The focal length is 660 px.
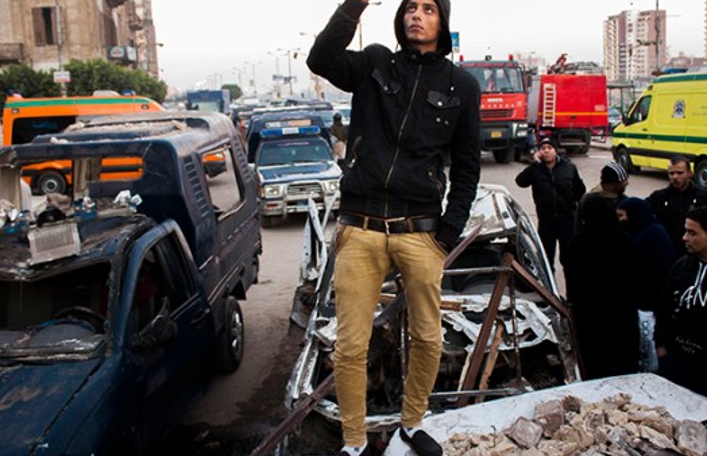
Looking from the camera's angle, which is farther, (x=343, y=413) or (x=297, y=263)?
(x=297, y=263)

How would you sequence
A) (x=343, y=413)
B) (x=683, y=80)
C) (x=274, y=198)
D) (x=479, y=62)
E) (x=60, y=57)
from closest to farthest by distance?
(x=343, y=413) < (x=274, y=198) < (x=683, y=80) < (x=479, y=62) < (x=60, y=57)

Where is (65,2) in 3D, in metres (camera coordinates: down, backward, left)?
(-15.91, -46.70, 20.26)

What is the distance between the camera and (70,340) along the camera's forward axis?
382 centimetres

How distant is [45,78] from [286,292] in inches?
1491

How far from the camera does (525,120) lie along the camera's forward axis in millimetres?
20718

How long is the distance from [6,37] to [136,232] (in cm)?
5002

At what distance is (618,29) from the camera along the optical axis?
7330 cm

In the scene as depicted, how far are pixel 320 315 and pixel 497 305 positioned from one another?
1403 millimetres

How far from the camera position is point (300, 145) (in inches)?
556

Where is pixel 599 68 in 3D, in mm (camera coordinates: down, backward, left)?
(-7139, -29099, -10995)

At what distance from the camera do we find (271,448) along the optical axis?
3625mm

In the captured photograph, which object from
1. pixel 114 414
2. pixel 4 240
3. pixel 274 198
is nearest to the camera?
pixel 114 414

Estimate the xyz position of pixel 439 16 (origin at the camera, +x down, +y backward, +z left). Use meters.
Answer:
(-0.88, -2.74, -0.36)

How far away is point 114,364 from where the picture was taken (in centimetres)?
364

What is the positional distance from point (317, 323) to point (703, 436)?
252cm

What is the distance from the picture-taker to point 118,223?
470 centimetres

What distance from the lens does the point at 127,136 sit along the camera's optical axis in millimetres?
6155

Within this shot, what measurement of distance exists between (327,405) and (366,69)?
6.37 ft

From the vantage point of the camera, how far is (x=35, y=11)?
46776mm

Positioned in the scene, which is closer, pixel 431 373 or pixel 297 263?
pixel 431 373

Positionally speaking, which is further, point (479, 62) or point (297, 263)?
point (479, 62)

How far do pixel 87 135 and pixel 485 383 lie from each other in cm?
452
